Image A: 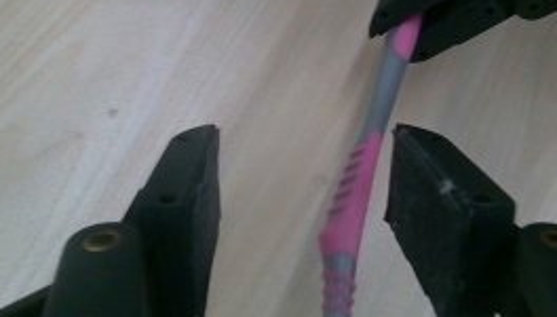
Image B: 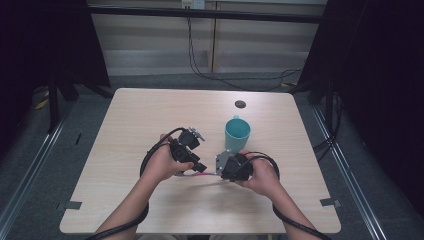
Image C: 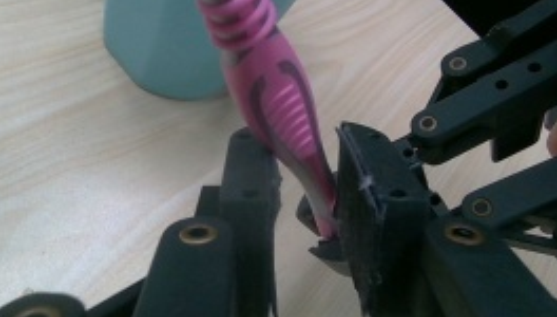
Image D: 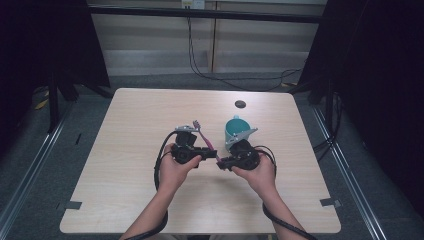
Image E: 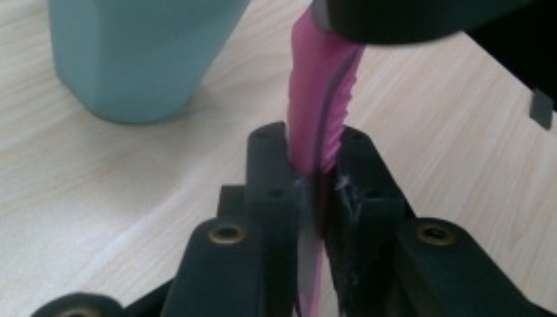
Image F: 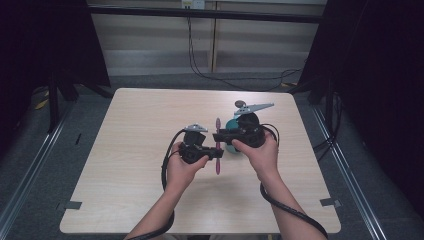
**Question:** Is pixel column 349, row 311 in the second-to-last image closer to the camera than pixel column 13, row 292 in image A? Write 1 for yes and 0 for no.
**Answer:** 1

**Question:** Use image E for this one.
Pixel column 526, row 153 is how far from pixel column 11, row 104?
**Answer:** 13.8 inches

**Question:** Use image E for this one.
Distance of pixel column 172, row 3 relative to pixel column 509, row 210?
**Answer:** 10.5 inches

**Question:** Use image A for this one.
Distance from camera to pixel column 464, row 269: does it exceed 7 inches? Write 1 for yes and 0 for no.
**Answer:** 0

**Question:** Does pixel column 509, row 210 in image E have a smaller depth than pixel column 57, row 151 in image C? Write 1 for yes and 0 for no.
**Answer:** 0

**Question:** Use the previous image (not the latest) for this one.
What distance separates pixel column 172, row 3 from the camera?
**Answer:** 5.9 inches

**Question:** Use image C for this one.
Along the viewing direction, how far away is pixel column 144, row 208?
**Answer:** 7.5 inches

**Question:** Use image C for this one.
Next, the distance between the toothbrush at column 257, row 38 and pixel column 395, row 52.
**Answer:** 11.6 inches

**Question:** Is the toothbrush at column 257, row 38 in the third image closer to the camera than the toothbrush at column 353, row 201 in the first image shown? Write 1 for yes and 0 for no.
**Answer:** 1

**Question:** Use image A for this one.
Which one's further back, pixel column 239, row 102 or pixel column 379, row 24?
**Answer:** Pixel column 239, row 102

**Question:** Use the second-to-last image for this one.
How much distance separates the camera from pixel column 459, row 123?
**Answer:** 13.5 inches

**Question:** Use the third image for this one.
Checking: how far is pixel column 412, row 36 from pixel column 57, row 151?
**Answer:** 11.4 inches

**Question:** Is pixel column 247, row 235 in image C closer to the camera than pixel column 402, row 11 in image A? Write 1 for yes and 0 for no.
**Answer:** 1

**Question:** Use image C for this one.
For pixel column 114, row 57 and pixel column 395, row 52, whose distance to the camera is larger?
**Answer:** Pixel column 395, row 52

